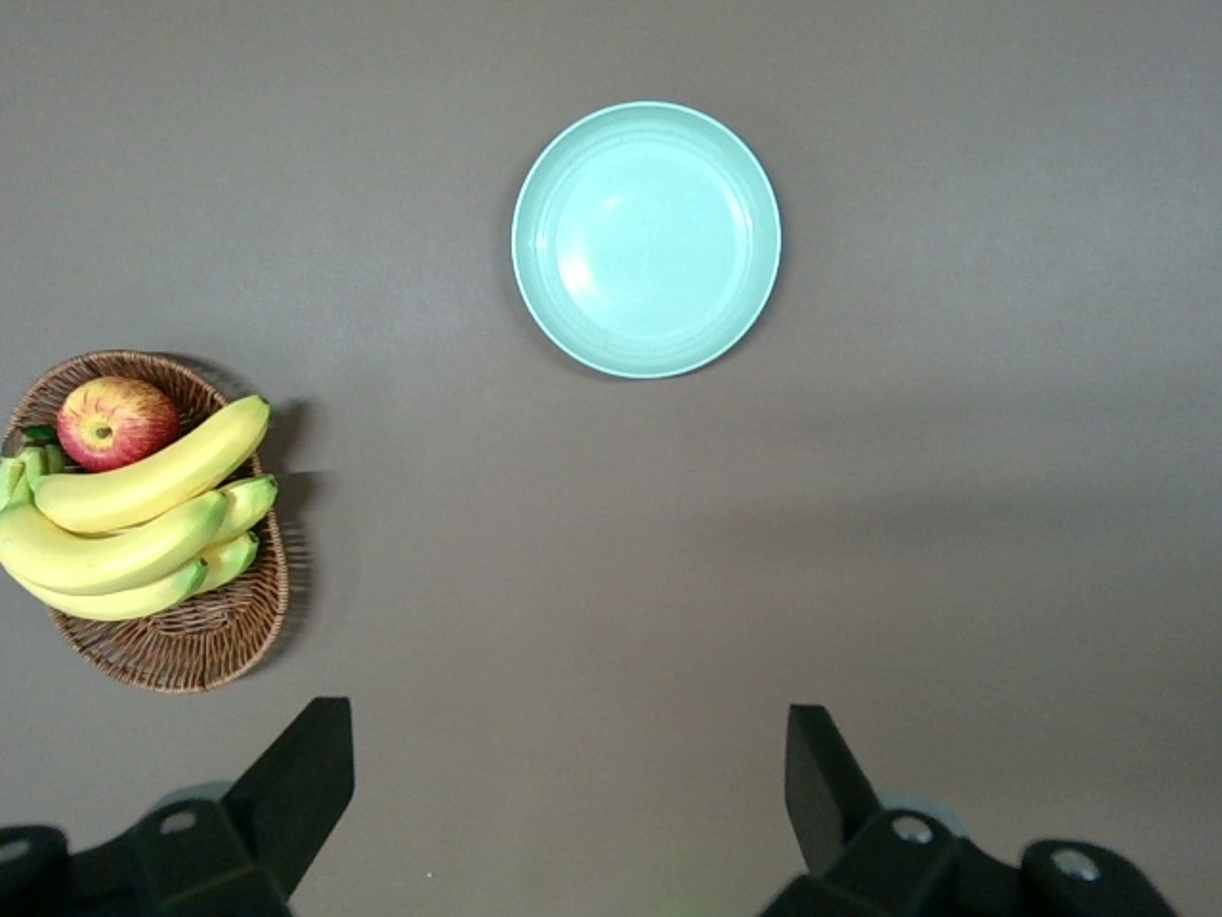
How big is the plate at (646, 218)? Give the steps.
Actual size ≈ 19.9 cm
Opposite edges: (646, 102), (646, 377)
Size in pixels = 377 - 102 = 275 px
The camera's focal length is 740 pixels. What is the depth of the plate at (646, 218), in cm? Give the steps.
Distance from the camera = focal length * actual size / size in pixels = 740 * 19.9 / 275 = 53.5 cm
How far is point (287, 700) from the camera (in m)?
0.638
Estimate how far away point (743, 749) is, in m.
0.637
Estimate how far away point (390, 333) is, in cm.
58.4
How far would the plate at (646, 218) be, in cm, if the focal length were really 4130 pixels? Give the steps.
Distance from the camera = focal length * actual size / size in pixels = 4130 * 19.9 / 275 = 298.9 cm
